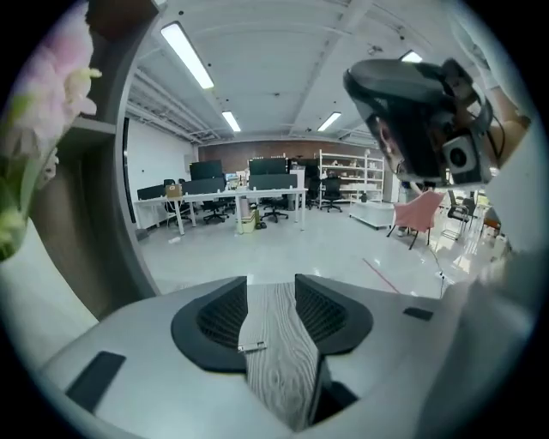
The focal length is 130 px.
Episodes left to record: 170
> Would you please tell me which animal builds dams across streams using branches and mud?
The beaver
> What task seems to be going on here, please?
Possibly gripping a grey wood-grained object
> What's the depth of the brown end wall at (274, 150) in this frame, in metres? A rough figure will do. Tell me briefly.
Depth: 4.1 meters.
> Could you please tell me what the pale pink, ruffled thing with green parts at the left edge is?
It looks like a pink flower.
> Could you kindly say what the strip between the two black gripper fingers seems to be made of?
It seems to be made of grey wood, or something with a wood-grain finish.
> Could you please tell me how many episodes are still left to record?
170 episodes
